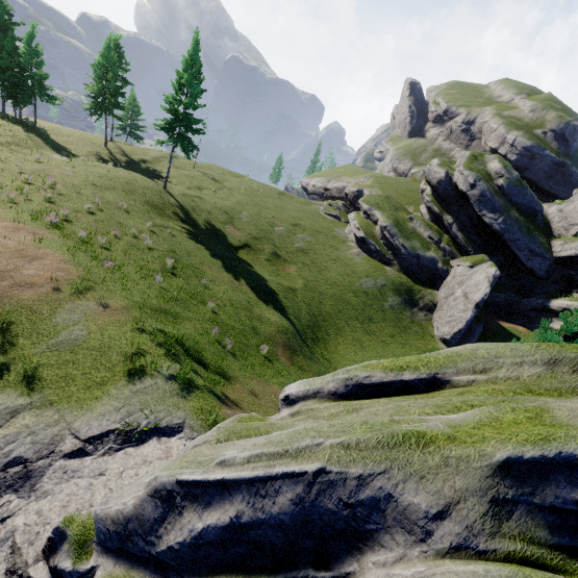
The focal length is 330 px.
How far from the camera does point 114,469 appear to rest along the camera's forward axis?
940 centimetres

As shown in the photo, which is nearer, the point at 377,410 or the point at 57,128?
the point at 377,410

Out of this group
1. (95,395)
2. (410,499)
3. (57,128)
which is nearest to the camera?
(410,499)

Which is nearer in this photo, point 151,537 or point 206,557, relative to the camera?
point 206,557

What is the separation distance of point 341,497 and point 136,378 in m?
9.58

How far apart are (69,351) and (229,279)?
16.1 metres

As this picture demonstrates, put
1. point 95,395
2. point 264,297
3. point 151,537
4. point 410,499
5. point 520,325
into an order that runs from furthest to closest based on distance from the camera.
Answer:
point 520,325, point 264,297, point 95,395, point 151,537, point 410,499

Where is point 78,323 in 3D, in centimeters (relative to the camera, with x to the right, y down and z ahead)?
(-829, 132, 1337)

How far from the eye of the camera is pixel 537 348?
5.48m

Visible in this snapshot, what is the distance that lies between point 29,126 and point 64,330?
34.4 metres

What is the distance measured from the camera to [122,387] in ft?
37.8

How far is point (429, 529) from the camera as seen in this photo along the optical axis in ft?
12.6

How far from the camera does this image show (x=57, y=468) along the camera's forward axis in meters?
9.40

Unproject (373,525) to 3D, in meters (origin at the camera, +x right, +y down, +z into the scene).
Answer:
(1.04, 2.88, 4.16)

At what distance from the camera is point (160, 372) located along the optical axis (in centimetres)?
1225

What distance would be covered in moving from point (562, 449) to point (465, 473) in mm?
1036

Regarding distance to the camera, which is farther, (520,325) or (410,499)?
(520,325)

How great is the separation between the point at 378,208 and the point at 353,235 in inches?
185

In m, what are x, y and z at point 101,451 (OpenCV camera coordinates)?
(-5.33, 4.61, 9.78)

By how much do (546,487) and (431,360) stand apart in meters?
2.55

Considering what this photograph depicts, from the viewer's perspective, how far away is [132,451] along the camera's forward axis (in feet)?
32.2

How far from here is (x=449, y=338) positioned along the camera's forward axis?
3299 centimetres

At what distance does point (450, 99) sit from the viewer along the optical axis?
65677mm
